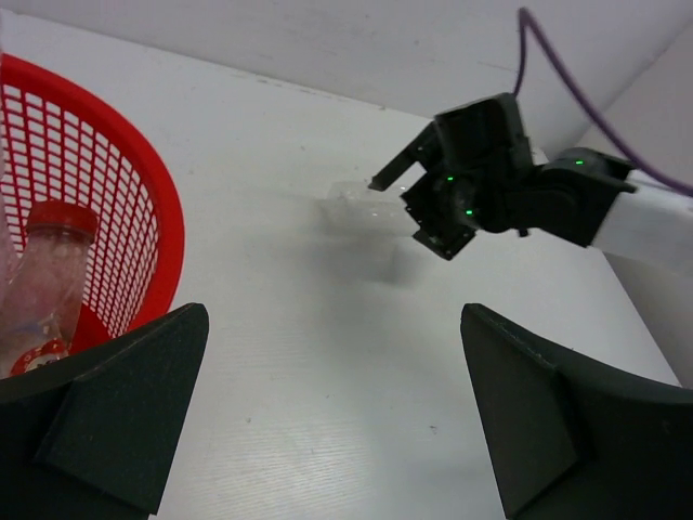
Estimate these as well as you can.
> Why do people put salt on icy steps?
Salt lowers the freezing point of water, so the ice melts and the steps are less slippery.
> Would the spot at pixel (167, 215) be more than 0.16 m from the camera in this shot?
yep
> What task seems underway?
Picking up a clear plastic item
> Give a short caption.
Robot grippers over a white table
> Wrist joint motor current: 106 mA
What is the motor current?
The wrist joint motor current is 106 mA.
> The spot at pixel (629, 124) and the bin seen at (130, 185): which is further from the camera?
the spot at pixel (629, 124)
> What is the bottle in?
A red mesh basket
